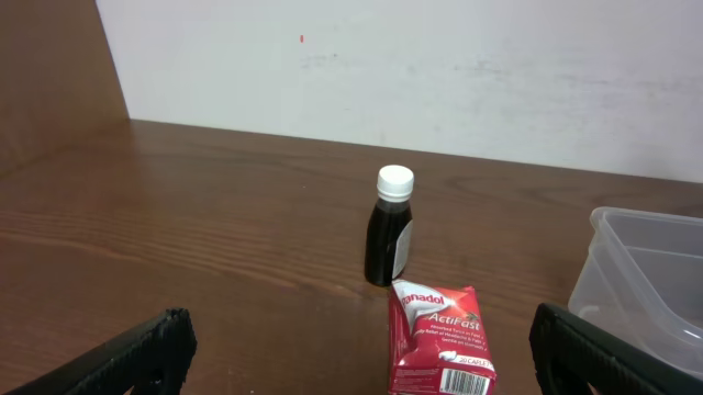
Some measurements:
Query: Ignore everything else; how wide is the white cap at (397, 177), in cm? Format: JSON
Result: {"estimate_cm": 2.8}
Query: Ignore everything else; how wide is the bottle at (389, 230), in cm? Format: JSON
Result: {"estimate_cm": 3.7}
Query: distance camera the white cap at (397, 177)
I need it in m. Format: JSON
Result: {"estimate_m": 0.295}
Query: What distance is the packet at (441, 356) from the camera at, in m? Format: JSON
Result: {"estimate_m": 0.237}
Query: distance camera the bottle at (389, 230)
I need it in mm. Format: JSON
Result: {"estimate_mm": 311}
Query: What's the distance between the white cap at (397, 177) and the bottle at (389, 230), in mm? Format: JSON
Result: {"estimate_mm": 49}
